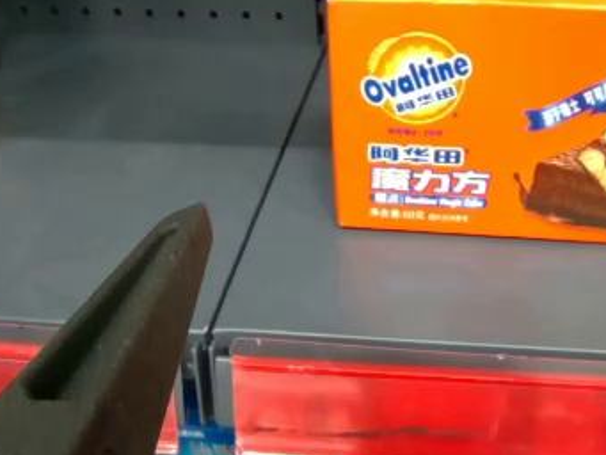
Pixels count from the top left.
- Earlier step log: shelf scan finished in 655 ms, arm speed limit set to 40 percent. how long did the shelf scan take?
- The shelf scan took 655 ms.
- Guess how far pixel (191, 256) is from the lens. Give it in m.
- 0.11 m
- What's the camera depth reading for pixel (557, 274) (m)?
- 0.24 m
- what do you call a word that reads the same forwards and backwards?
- It's called a palindrome.
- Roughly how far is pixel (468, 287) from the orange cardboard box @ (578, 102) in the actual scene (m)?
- 0.09 m
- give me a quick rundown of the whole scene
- A mostly empty grey metal shelf with a perforated back panel and red strips behind clear plastic along the front edge. A packaged product sits on the right side of the shelf. A dark, pointed gripper finger reaches in from the lower left.
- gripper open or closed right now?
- Can't tell, only one finger is clearly visible.
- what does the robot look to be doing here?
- It looks like it's handling or restocking packaged goods on a store shelf.
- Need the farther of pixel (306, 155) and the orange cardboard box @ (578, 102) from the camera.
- Pixel (306, 155)
